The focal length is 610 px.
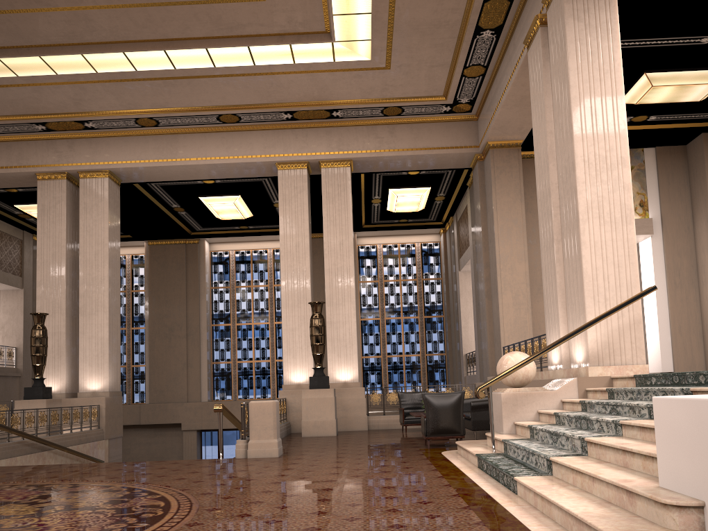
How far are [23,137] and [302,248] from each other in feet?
23.5

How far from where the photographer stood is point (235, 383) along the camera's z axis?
832 inches

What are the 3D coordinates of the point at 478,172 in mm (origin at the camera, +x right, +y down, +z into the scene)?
(2941, -2171, 14782)

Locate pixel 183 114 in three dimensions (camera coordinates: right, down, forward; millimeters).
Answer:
(-3832, -3370, 14230)

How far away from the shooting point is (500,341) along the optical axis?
13.3m

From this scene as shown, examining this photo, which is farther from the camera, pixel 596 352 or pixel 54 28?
pixel 54 28

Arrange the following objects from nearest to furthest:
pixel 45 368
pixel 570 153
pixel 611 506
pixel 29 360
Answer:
pixel 611 506
pixel 570 153
pixel 45 368
pixel 29 360

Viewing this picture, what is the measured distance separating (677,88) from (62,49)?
11.5 metres

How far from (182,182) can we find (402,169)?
5789 millimetres

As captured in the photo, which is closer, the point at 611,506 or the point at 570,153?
the point at 611,506

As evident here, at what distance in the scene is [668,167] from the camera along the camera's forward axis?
14.7 meters

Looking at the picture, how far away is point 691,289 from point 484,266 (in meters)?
4.78

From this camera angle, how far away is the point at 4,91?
1311 centimetres

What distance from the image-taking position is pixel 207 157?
1481cm

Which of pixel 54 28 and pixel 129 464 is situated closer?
pixel 129 464

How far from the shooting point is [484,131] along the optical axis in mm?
14134

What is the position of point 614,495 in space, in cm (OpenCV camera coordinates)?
(162, 142, 365)

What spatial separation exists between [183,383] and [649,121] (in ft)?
51.6

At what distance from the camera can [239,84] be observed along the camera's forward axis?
43.3 ft

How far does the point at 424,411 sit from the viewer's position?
11576 mm

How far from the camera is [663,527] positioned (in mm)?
3016

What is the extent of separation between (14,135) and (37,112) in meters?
1.37

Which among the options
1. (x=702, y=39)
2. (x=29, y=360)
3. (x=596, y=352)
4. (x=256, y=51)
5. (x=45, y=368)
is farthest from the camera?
(x=29, y=360)
